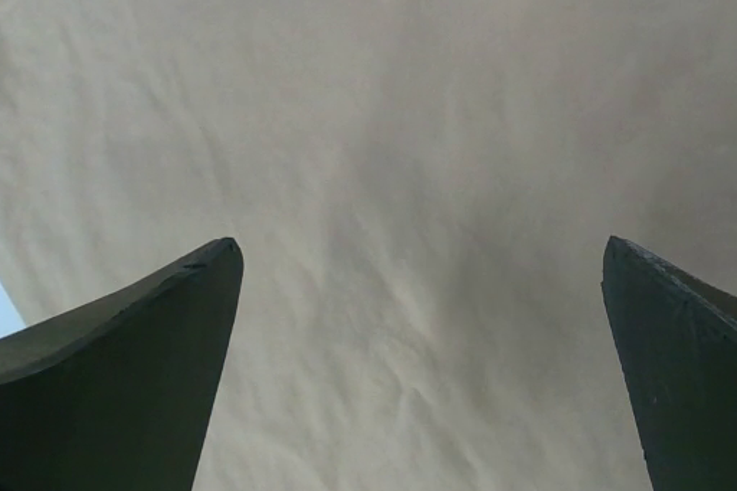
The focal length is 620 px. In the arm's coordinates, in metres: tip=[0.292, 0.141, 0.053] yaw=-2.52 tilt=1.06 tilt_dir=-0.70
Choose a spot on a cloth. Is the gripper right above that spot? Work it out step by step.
Cloth: pixel (413, 56)
Where the gripper would land: (478, 253)
Error right in the image ≈ -0.020 m
Error up in the image ≈ 0.063 m
Image right, in the arm's axes = (cos(yaw), sin(yaw)) = (cos(-2.52), sin(-2.52)) = (-0.813, -0.582)
Image up, in the arm's axes = (-sin(yaw), cos(yaw)) = (0.582, -0.813)
Move = error right × image right + error up × image up = -0.020 × (-0.813, -0.582) + 0.063 × (0.582, -0.813) = (0.053, -0.040) m
Goal = tip + move = (0.292, 0.141) + (0.053, -0.040) = (0.345, 0.101) m
Distance to move = √(0.053² + (-0.040)²) = 0.066 m
Lined up (within 0.02 m)? 0.066 ≥ 0.02, so no
